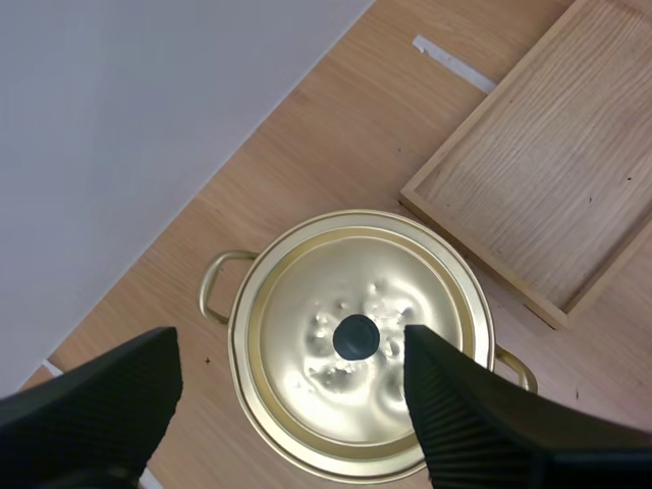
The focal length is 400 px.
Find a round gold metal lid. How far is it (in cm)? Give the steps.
Location: (374, 269)
Opposite edges: (277, 450), (432, 232)
Span in pixels = sqrt((432 - 277)**2 + (450 - 232)**2) = 267 px
Real span ~ 17.1 cm
Depth = focal length * real span / span in pixels = 400 * 17.1 / 267 = 25.6 cm
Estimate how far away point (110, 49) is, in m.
0.215
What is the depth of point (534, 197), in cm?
31.5
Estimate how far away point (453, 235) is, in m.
0.305
